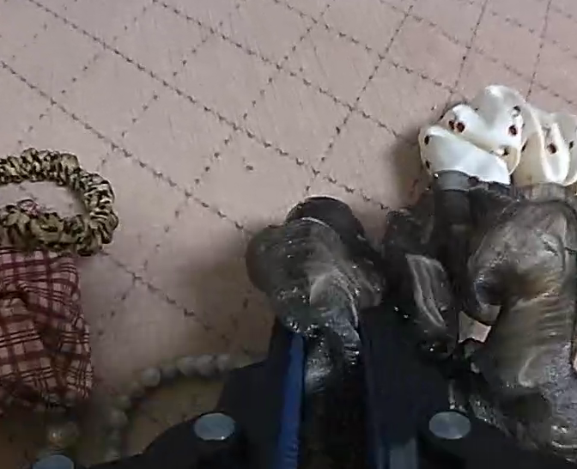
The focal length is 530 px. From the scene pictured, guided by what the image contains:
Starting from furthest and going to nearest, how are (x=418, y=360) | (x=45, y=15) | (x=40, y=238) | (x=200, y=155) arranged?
(x=45, y=15), (x=200, y=155), (x=40, y=238), (x=418, y=360)

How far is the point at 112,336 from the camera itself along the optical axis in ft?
0.505

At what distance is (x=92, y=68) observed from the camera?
19.7 cm

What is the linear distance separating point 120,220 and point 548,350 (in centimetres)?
13.4

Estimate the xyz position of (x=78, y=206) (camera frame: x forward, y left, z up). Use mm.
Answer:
(171, 72, 8)

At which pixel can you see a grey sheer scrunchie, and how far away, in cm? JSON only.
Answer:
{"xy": [511, 291], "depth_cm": 10.7}

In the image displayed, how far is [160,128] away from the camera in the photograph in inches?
7.41

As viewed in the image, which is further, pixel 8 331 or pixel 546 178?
pixel 546 178

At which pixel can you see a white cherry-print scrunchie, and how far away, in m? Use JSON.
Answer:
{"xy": [554, 154], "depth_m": 0.169}

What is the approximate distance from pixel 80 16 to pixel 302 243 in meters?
0.164

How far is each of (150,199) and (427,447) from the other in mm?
129

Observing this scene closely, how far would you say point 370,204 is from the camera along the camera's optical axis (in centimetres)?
18.3

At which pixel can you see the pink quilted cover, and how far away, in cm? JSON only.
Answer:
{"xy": [253, 59], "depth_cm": 20.8}

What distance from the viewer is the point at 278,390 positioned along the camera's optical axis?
0.302ft

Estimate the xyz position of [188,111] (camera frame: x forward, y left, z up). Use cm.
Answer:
(19.3, 3.8, 4.6)

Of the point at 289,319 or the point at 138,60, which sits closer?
the point at 289,319

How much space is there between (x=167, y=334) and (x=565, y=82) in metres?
0.210

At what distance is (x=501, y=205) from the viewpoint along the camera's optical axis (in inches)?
4.57

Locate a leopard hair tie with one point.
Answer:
(39, 197)

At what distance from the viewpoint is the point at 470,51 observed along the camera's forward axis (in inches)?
8.82

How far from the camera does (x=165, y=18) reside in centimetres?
21.4
